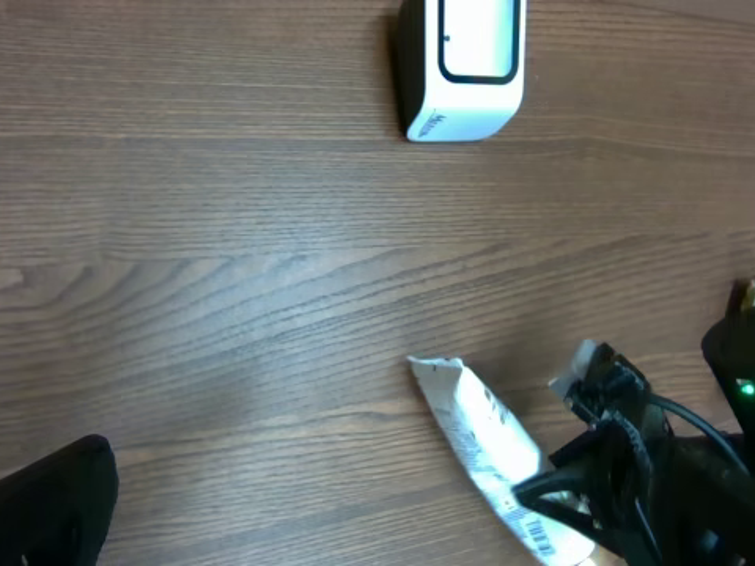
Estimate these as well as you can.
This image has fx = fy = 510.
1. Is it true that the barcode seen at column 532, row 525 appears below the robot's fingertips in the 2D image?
yes
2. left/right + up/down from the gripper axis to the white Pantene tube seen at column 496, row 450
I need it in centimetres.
right by 8.7 centimetres, down by 19.7 centimetres
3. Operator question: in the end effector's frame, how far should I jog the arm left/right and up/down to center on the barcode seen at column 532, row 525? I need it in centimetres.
right by 12.2 centimetres, down by 27.1 centimetres
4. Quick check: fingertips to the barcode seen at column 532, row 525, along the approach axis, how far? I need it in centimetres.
roughly 20.2 centimetres
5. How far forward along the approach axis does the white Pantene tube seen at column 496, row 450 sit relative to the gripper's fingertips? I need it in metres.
roughly 0.207 metres
